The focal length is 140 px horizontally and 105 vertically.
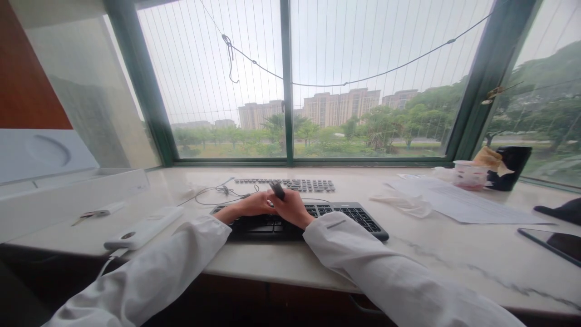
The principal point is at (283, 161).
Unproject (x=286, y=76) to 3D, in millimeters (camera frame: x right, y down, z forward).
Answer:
(17, -615, 762)

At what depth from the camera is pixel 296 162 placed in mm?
921

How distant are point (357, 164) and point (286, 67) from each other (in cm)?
83.5

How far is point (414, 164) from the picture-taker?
85.8 cm

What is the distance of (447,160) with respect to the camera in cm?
81.6

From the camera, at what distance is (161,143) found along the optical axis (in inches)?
41.24

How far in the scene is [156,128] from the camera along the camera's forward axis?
99.6 cm

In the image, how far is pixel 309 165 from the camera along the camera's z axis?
36.61 inches

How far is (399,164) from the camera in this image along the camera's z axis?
86.5 cm

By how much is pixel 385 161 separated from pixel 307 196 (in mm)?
696

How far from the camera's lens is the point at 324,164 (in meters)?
0.923

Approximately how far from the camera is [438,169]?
64.6cm

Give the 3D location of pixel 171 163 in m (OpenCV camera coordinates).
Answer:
(-0.901, 0.008, 1.132)

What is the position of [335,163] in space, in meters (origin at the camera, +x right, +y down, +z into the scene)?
(0.344, 0.009, 0.920)
